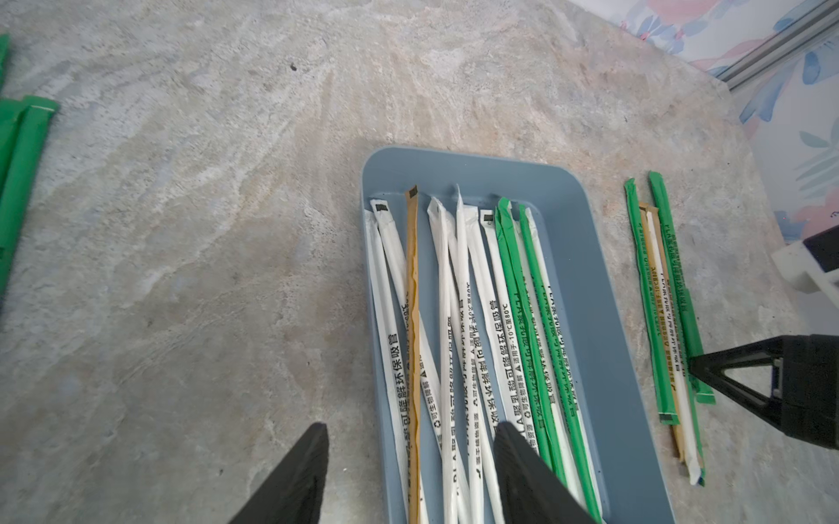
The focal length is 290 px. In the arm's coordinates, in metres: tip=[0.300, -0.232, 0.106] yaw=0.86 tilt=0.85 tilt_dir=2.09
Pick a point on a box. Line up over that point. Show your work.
Box: at (569, 282)
Where the gripper would land: (361, 404)
Gap right in the image ≈ 0.167 m
Gap up in the image ≈ 0.082 m
Image right, in the arm's axes = (cos(yaw), sin(yaw)) = (cos(0.86), sin(0.86)) = (0.652, 0.758)
Image up, in the arm's axes = (-sin(yaw), cos(yaw)) = (-0.758, 0.652)
Move = gap right × image right + gap up × image up = 0.167 × (0.652, 0.758) + 0.082 × (-0.758, 0.652) = (0.047, 0.180) m
Target = tip + move = (0.300, -0.232) + (0.047, 0.180) = (0.347, -0.052) m
Distance to move = √(0.047² + 0.180²) = 0.186 m
Lined up to begin with (within 0.02 m)? 0.186 ≥ 0.02, so no
